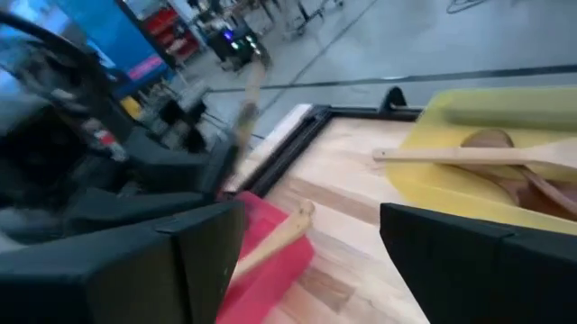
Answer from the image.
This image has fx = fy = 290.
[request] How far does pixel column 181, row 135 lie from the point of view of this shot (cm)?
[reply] 24.2 cm
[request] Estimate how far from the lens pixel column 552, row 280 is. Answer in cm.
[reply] 5.0 cm
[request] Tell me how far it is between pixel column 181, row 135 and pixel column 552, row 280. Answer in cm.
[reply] 23.8 cm
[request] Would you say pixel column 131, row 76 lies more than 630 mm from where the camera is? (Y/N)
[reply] Y
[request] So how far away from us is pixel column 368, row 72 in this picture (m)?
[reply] 2.717 m
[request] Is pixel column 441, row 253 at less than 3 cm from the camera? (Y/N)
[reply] N
